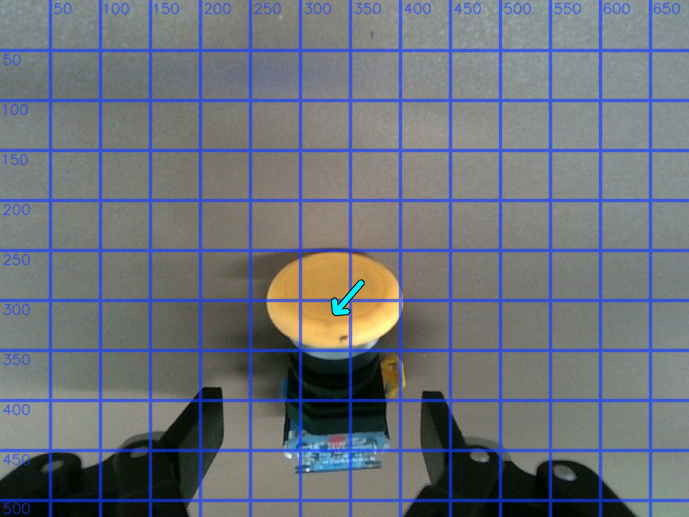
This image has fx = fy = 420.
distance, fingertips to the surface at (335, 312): 76 mm
